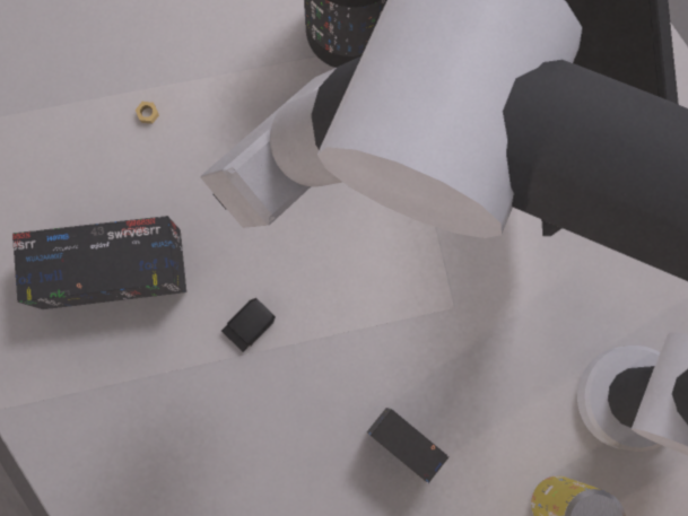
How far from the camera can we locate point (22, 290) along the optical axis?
2.709 ft

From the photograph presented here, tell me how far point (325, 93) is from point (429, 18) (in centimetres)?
8.3

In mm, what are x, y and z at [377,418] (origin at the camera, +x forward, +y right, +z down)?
(880, 33, 155)

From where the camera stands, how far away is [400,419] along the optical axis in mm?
807

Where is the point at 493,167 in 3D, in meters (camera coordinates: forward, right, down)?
(0.322, 0.053, -0.032)

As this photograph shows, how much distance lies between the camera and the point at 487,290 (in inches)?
35.75

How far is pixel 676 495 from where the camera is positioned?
2.891ft

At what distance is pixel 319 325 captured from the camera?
0.900 meters

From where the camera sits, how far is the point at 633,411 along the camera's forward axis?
793 millimetres

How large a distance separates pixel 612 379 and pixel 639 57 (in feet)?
1.303

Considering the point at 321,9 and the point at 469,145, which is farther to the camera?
the point at 321,9

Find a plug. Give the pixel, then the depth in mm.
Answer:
[249, 324], 886 mm

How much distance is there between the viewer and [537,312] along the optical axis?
0.906 meters

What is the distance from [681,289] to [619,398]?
159mm

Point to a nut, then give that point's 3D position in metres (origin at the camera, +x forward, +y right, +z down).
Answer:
[145, 106], at (0.922, -0.197, -0.150)

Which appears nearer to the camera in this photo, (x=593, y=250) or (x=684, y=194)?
(x=684, y=194)

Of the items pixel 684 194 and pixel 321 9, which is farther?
pixel 321 9

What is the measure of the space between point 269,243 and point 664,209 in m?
0.627

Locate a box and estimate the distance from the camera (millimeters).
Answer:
(408,444), 804 millimeters

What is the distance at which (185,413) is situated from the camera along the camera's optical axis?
886mm
